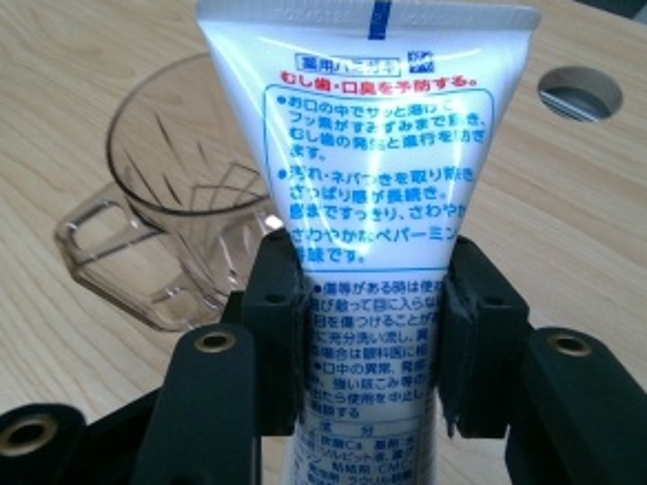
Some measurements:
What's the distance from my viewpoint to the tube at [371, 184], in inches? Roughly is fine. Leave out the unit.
3
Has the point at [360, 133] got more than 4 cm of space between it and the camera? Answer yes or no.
Yes
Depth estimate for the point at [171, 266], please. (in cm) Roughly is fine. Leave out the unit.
26
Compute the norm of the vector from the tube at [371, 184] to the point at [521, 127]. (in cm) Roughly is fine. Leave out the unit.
24
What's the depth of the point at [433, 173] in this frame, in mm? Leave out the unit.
83
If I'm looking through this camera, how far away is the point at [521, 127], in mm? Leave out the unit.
287
